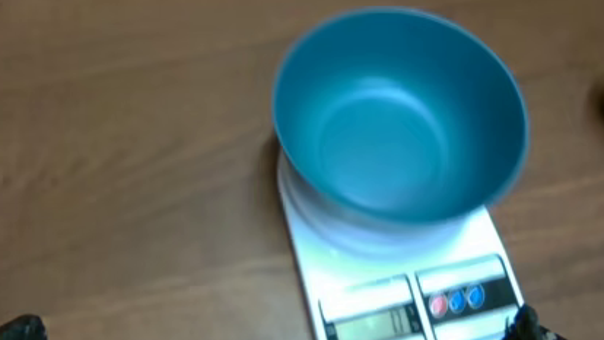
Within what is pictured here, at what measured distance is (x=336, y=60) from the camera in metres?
0.363

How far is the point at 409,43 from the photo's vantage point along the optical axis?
362mm

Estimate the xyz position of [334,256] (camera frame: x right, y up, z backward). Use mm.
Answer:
(23, -63, -346)

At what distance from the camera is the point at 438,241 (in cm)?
35.3

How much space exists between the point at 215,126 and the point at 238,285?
5.60 inches

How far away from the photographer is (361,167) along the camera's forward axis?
362 millimetres

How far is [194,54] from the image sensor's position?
449 millimetres

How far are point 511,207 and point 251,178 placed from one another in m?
0.217

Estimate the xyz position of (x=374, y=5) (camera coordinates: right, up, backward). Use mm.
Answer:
(74, 170, -494)

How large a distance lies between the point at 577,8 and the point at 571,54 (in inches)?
2.70

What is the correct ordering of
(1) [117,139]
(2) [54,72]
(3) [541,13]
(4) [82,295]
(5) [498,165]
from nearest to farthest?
(5) [498,165] < (4) [82,295] < (1) [117,139] < (2) [54,72] < (3) [541,13]

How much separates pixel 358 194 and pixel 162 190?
158 millimetres

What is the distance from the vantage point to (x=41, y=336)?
9.2 centimetres

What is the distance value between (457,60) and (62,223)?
1.075ft

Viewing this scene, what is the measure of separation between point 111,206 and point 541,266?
1.132 feet

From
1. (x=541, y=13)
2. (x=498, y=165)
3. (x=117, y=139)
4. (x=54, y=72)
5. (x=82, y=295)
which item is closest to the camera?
(x=498, y=165)

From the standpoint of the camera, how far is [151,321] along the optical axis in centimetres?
33.6

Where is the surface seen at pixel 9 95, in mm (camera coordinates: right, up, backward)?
(-264, 67, -415)

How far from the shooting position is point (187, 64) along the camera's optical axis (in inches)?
17.45

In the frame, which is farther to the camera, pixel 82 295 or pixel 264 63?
pixel 264 63

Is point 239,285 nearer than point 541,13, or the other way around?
point 239,285

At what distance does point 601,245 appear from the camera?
1.275 ft

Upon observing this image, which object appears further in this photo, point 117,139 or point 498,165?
point 117,139
